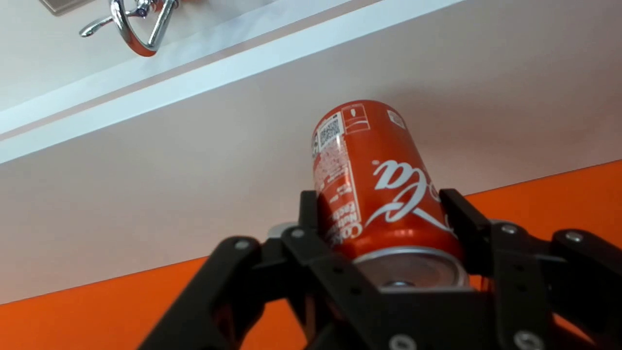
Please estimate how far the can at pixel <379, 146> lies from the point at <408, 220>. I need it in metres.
0.042

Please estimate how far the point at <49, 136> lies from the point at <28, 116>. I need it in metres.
0.675

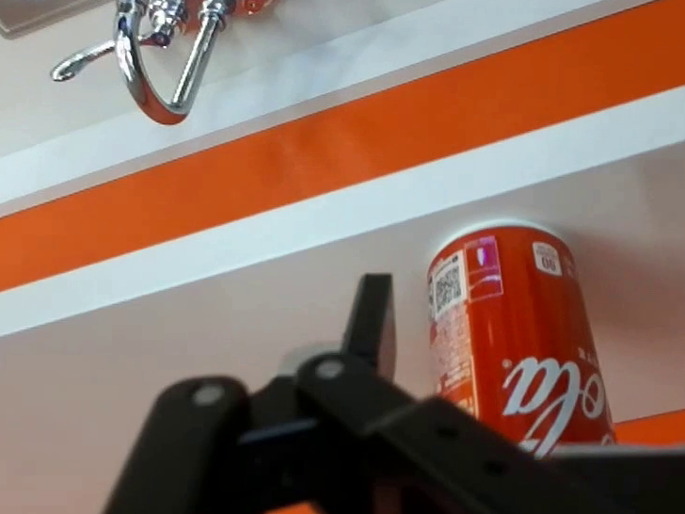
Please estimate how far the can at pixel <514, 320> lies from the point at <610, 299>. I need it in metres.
0.082

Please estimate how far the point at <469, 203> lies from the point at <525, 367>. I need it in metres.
0.062

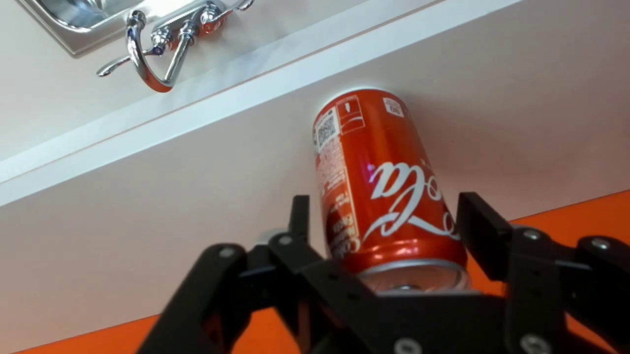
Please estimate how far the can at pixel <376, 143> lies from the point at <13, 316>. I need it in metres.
0.416

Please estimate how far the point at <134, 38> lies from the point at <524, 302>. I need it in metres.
0.504

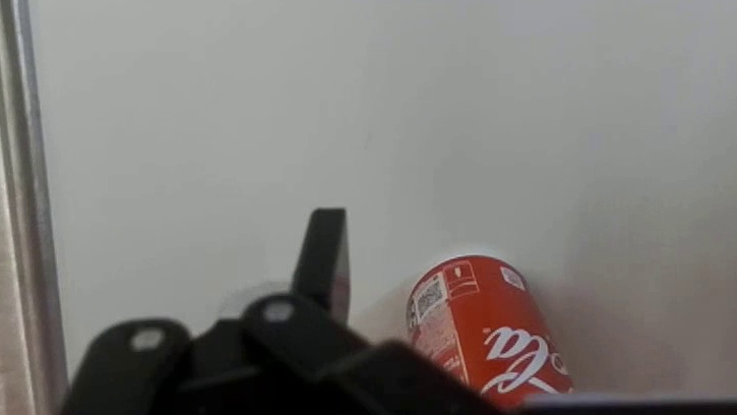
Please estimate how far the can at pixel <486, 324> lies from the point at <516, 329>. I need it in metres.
0.011

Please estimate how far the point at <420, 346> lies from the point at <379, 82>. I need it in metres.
0.103

